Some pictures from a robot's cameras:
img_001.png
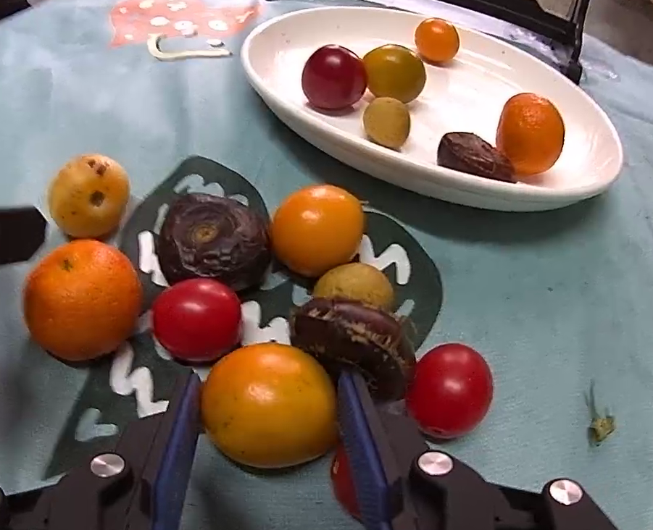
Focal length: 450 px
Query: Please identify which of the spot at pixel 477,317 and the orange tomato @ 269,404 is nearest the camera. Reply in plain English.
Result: It's the orange tomato @ 269,404.
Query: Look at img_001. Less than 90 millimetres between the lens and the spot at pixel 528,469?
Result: no
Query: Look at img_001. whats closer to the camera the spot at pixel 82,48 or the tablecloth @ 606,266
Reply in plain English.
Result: The tablecloth @ 606,266, by the look of it.
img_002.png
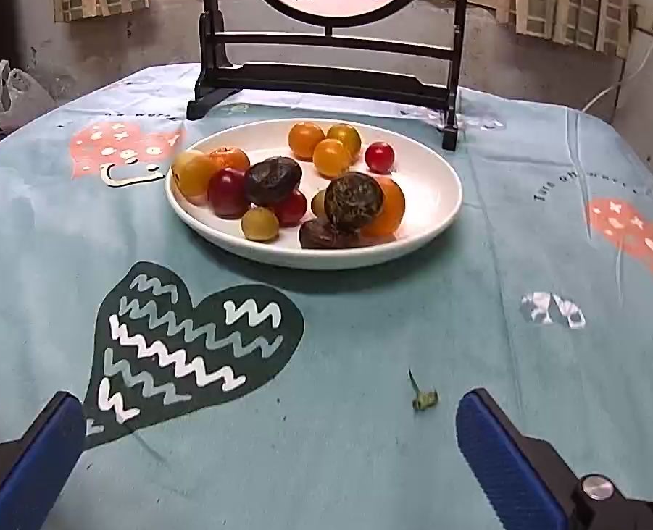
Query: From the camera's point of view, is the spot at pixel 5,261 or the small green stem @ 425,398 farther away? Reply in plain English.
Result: That's the spot at pixel 5,261.
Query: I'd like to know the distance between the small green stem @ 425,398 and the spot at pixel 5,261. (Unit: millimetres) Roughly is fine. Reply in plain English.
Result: Straight line: 342 millimetres.
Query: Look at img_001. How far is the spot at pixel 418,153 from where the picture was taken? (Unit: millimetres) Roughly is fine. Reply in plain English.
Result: Around 235 millimetres.
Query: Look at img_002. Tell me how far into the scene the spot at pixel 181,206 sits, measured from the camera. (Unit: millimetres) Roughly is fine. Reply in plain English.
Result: Its depth is about 341 millimetres.
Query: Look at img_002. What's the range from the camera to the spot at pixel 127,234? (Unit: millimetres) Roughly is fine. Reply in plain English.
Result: Approximately 344 millimetres.
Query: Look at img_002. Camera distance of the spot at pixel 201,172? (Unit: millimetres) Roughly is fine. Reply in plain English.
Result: I'd estimate 350 millimetres.
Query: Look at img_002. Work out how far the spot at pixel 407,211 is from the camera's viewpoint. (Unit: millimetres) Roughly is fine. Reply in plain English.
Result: I'd estimate 381 millimetres.
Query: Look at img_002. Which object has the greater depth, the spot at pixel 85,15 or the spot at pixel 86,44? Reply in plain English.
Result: The spot at pixel 86,44 sits farther back.
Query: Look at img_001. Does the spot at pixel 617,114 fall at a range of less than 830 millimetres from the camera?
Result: yes
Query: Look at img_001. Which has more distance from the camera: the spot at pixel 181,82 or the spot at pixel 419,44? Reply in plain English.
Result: The spot at pixel 419,44 lies farther out.
